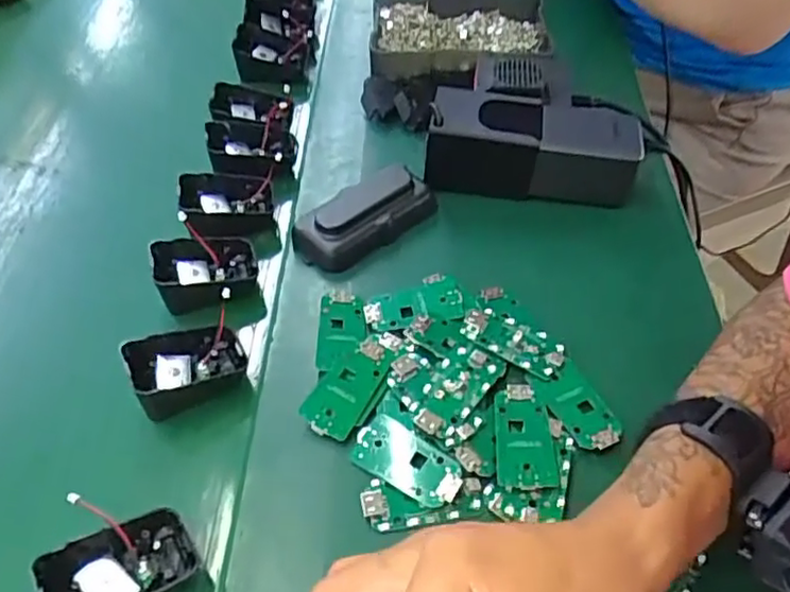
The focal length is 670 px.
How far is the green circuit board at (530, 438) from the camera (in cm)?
37.8
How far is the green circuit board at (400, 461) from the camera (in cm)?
37.1
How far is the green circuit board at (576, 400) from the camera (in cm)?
39.4
